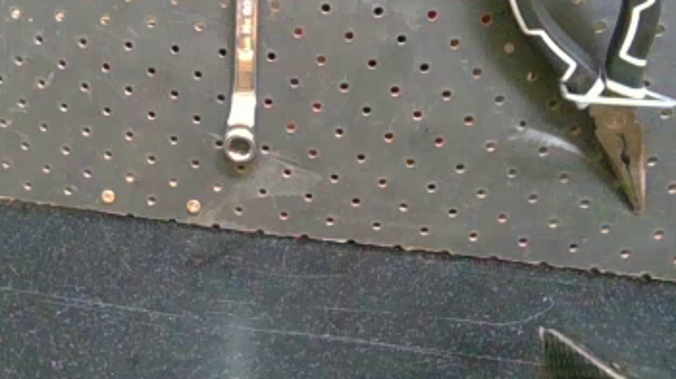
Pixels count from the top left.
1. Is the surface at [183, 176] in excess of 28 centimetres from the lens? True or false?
True.
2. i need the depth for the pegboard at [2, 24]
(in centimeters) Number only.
31.6
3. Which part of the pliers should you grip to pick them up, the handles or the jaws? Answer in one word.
Handles
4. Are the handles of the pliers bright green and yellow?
No, the pliers' handles are black with white trim.
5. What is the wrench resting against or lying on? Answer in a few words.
The board with holes
